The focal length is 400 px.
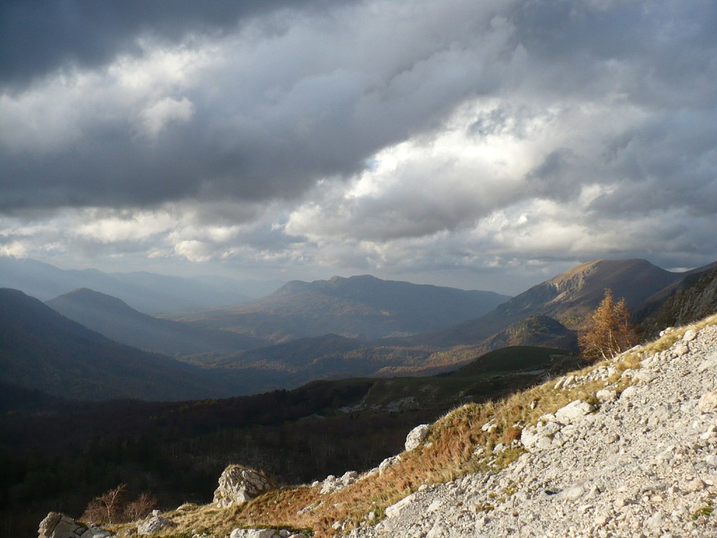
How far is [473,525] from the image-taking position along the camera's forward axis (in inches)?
489

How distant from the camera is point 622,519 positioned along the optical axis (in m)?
9.68

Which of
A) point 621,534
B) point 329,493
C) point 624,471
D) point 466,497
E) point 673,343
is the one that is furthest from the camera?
point 329,493

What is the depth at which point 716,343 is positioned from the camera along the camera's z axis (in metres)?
17.1

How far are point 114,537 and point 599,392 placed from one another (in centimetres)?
2803

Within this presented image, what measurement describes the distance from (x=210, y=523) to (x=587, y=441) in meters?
19.5

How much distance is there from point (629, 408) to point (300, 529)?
1414 cm

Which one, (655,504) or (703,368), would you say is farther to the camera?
(703,368)

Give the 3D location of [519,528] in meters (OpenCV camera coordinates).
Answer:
(4.55, 7.32, 11.32)

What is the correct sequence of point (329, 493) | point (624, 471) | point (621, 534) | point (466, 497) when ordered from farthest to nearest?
point (329, 493)
point (466, 497)
point (624, 471)
point (621, 534)

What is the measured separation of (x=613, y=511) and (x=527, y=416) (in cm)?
847

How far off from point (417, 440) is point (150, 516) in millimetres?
19472

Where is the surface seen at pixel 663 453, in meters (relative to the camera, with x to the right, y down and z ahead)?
(8.78, 5.31, 11.55)

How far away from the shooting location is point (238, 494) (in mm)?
25516

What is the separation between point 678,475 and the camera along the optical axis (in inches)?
412

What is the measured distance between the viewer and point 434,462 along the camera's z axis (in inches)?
729

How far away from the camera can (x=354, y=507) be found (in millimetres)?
17312

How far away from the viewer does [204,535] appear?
20.5m

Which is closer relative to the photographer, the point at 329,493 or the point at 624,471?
the point at 624,471

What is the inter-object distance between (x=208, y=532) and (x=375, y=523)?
35.5 ft

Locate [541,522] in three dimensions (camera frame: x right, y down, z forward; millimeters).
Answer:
(5067, 7017, 11109)

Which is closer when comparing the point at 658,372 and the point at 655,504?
the point at 655,504

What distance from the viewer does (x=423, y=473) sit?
57.8 feet
